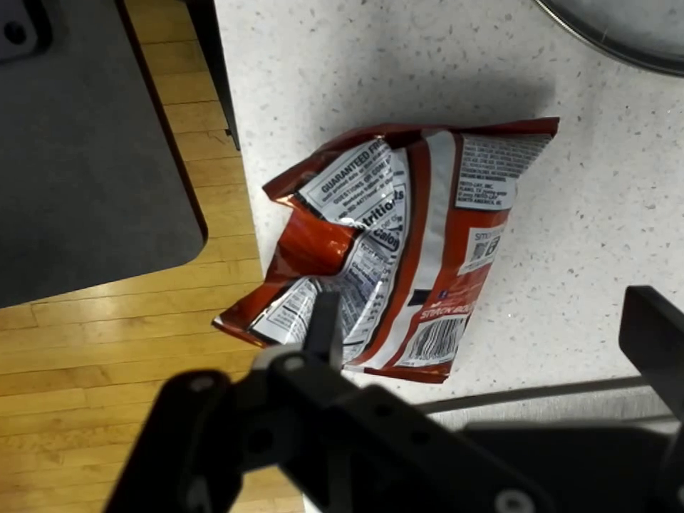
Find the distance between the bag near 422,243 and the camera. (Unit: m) I'd estimate 0.215 m.
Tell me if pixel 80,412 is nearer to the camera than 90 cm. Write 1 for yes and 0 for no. 0
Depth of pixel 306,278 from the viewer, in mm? The depth is 234 mm.
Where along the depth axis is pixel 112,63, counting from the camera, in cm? The depth is 32.6 cm.
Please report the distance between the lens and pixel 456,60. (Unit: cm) 23.9 cm, roughly.
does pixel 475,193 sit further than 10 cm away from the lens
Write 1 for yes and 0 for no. 1
